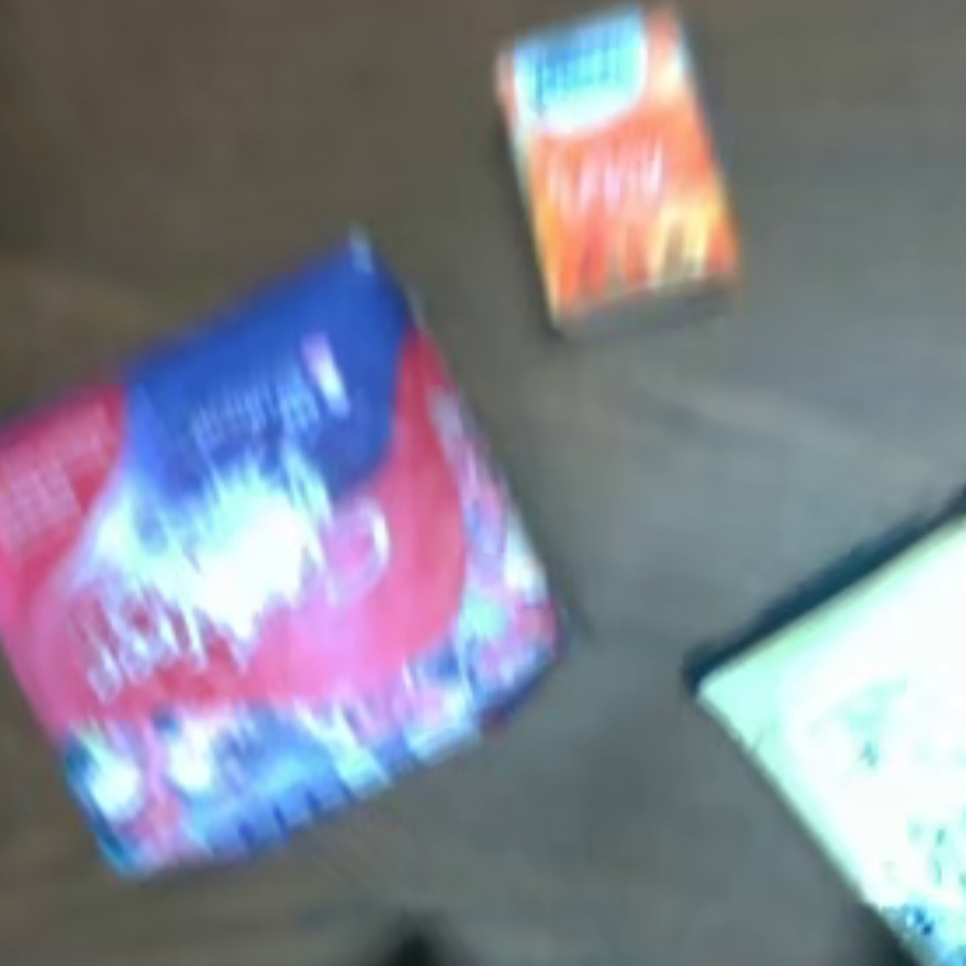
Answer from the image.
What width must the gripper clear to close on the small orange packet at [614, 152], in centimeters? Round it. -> approximately 5 cm
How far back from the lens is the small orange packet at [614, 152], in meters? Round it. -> approximately 0.31 m
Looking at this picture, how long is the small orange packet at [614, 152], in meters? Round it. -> approximately 0.08 m
